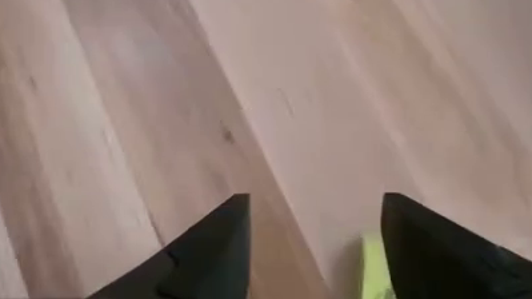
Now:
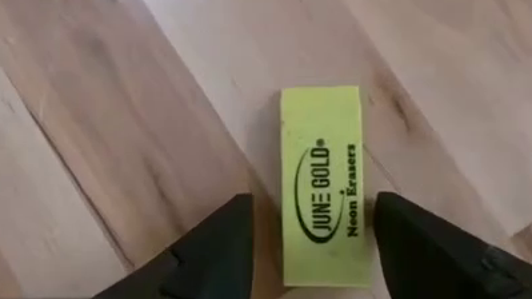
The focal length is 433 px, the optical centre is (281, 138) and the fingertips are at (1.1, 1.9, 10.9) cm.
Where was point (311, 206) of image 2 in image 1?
out of view
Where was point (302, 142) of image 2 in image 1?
[377, 286]
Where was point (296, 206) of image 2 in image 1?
out of view
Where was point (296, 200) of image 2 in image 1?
out of view
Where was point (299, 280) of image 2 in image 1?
out of view
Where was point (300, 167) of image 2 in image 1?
out of view
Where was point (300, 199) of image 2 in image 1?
out of view
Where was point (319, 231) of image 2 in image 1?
out of view
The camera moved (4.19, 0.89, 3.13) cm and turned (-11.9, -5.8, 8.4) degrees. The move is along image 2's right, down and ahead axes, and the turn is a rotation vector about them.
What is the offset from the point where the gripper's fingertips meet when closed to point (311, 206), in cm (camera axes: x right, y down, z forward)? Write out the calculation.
In image 1: out of view, so can't triangulate
Depth by eye: about 10.0 cm
Right of the camera = (x - centre x) * depth / focal length = (311 - 281) * 10.0 / 433 = 0.7 cm
Down from the camera = (y - centre y) * depth / focal length = (206 - 138) * 10.0 / 433 = 1.6 cm
From the fingertips = (right, down, depth) - fingertips = (0.7, 1.6, 10.0) - (1.1, 1.9, 10.9) = (-0.4, -0.3, -0.9) cm
Between the fingers? yes
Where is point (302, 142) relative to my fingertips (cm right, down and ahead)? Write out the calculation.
In image 1: (377, 286)
Lens distortion: small
With the camera's turn undone = (377, 286) rotated by (11.9, 5.8, -8.4) degrees = (433, 176)
Disparity in x = 433 - 302 = 131 px
Pixels from centre = 433 - 281 = 152 px
Depth = (focal length * move right - pixels from centre * move ahead) / disparity = (433 * 4.19 - 152 * 3.13) / 131 = (1814.27 - 475.76) / 131 = 1338.51 / 131 = 10.2 cm
Right of the camera = (x - centre x) * depth / focal length = (302 - 281) * 10.2 / 433 = 0.5 cm
Down from the camera = (y - centre y) * depth / focal length = (142 - 138) * 10.2 / 433 = 0.1 cm
From the fingertips = (right, down, depth) - fingertips = (0.5, 0.1, 10.2) - (1.1, 1.9, 10.9) = (-0.6, -1.8, -0.7) cm
Between the fingers? no
